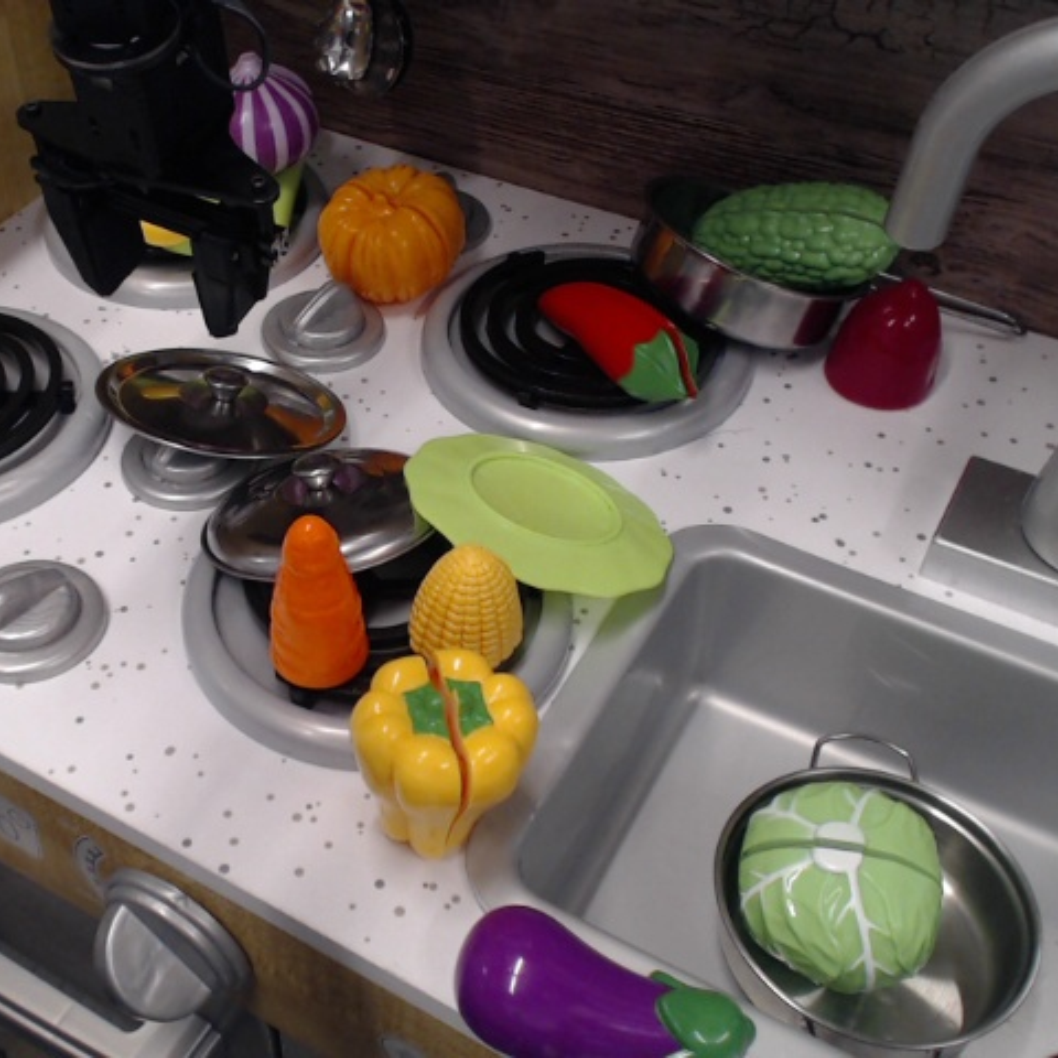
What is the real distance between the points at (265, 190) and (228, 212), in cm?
1.8
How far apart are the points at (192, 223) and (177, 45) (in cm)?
6.3
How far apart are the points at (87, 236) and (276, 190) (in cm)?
8.6
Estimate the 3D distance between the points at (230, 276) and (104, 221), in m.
0.07
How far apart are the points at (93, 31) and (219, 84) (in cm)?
5.5
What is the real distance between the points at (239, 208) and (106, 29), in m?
0.07
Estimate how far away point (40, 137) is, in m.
0.46
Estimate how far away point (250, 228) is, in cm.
44.0
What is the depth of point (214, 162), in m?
0.43
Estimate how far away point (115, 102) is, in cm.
41.1
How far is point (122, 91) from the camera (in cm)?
40.6
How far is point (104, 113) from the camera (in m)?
0.42
